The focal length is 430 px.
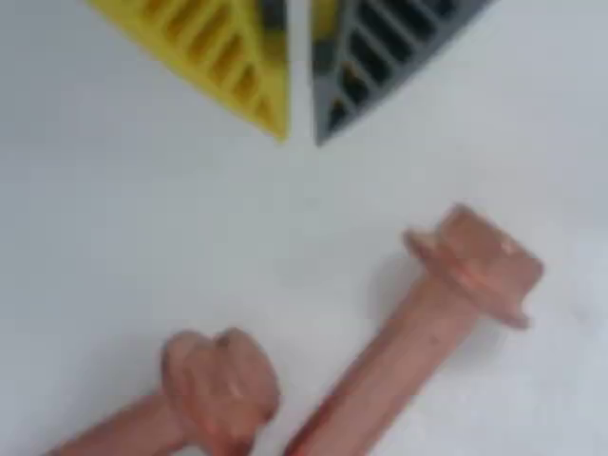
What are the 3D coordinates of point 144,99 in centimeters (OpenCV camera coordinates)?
(-6.0, -4.9, 16.2)

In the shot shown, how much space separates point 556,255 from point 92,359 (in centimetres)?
17.4

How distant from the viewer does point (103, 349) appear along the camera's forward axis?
15.3cm

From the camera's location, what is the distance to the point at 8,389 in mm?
151

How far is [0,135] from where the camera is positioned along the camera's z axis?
0.521 ft

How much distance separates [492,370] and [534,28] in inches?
5.29

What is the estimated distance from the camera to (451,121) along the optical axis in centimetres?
16.6

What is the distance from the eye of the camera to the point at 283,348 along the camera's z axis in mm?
155

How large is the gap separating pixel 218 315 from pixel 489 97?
132mm

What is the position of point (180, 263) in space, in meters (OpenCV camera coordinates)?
(-0.045, 0.013, 0.157)

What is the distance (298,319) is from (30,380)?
97mm

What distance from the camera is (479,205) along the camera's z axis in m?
0.163

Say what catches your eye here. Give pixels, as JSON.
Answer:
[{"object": "larger bolt", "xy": [419, 333]}]

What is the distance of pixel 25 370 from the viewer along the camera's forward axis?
0.151m

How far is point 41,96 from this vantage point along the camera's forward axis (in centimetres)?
16.1
